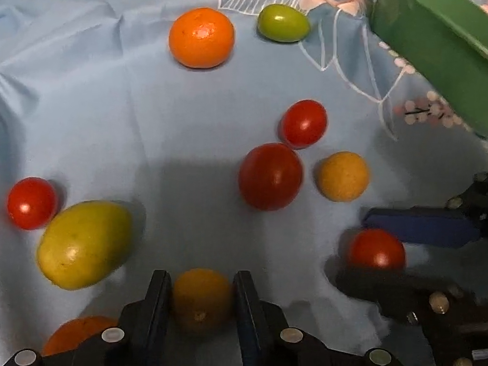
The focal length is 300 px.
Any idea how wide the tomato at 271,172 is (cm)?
3.0 centimeters

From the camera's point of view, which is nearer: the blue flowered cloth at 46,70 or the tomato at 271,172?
the tomato

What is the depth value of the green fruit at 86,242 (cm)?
11.1 centimeters

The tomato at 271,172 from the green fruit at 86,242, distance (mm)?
83 millimeters

